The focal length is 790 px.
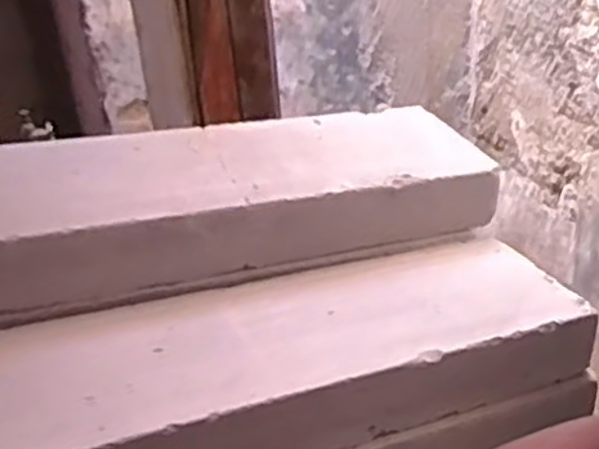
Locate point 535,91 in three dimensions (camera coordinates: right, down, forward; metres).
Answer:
(0.720, -0.408, 2.382)

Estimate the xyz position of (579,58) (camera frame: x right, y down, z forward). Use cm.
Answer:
(77.0, -46.2, 213.9)

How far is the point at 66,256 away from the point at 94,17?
1627 mm

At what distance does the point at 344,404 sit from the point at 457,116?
2148mm

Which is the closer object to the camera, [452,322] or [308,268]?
[452,322]

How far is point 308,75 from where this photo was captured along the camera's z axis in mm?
2476

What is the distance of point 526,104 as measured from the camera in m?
2.430

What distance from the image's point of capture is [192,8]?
44.70 inches

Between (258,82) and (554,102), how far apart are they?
1.348 metres

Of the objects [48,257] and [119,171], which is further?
[119,171]

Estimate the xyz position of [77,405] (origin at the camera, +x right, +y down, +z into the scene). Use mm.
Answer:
(-161, 137, 627)

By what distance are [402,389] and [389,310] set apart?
0.090 meters

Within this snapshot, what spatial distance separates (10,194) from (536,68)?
6.228 ft

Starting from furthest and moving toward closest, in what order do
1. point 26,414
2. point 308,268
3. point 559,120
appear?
1. point 559,120
2. point 308,268
3. point 26,414

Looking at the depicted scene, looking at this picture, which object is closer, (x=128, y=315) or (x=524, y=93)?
(x=128, y=315)

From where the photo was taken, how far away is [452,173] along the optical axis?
0.844m

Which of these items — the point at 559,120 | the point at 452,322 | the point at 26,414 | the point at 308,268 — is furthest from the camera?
the point at 559,120

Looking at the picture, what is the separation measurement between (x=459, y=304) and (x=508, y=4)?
186.6 centimetres

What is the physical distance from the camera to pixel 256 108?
1.234 meters

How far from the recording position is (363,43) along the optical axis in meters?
2.488

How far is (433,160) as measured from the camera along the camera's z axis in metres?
0.862

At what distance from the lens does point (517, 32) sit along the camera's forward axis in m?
2.374

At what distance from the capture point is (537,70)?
7.668 feet
